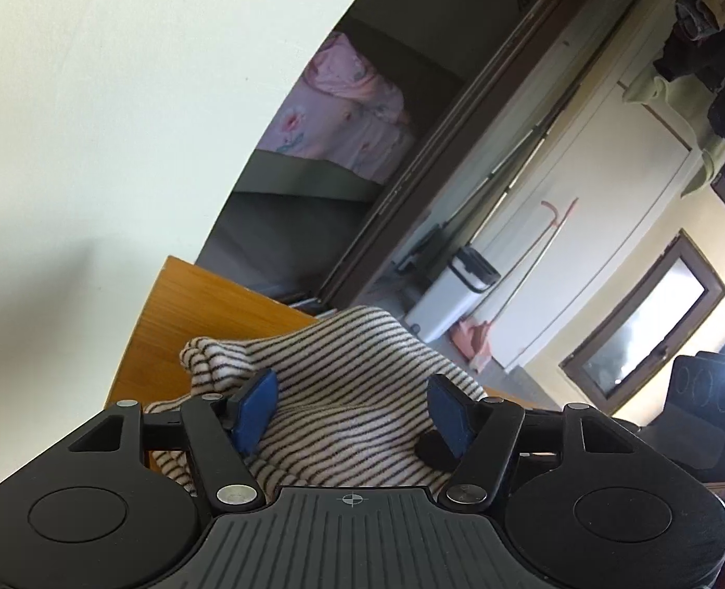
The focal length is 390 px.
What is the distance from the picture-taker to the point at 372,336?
160 mm

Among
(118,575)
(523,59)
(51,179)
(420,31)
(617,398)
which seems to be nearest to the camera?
(118,575)

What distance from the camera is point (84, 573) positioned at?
0.131 ft

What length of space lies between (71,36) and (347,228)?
1.78m

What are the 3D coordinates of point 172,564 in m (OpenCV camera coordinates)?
(-0.030, 0.044, 0.046)

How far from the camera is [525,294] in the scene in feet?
5.84

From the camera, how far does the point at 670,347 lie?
1.53 m

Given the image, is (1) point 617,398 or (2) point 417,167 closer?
(2) point 417,167

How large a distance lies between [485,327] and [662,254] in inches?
39.27

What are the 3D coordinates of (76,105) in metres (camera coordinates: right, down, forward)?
(-0.141, -0.093, 0.139)

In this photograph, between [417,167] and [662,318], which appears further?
[662,318]

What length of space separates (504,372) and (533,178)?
38.01 inches

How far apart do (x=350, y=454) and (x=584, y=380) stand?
207.6 centimetres

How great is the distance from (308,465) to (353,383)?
0.128 ft

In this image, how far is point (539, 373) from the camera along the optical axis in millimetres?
1876

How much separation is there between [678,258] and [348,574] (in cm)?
211.6

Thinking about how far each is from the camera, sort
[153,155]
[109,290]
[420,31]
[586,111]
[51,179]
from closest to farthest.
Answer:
[51,179], [153,155], [109,290], [586,111], [420,31]

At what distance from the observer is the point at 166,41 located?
0.15 metres

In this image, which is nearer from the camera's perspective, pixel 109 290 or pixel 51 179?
pixel 51 179

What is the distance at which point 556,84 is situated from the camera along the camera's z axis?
149.9 cm

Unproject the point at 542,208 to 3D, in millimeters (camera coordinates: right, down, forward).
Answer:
(832, -390, 1645)

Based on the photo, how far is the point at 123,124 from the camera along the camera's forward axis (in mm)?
172

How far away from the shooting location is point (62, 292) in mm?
216
